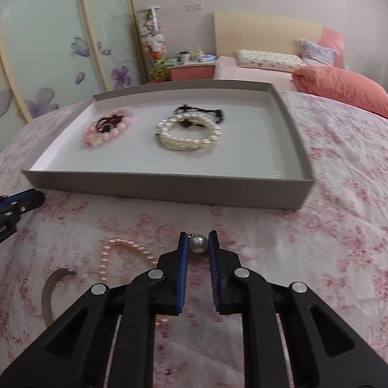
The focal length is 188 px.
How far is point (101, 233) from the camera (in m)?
0.14
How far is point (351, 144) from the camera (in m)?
0.19
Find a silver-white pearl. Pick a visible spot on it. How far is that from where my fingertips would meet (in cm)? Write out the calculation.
Where the fingertips would meet: pixel (199, 242), depth ≈ 12.9 cm
Silver-white pearl: pixel (198, 245), depth ≈ 12.0 cm
Forward = object depth - fingertip depth = 12.0 - 12.9 = -0.9 cm
Right of the fingertips ≈ -0.1 cm
Down from the fingertips ≈ -0.1 cm
Total distance = √(forward² + right² + down²) = √((-0.9)² + (-0.1)² + (-0.1)²) = 0.9 cm
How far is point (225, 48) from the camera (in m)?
1.54
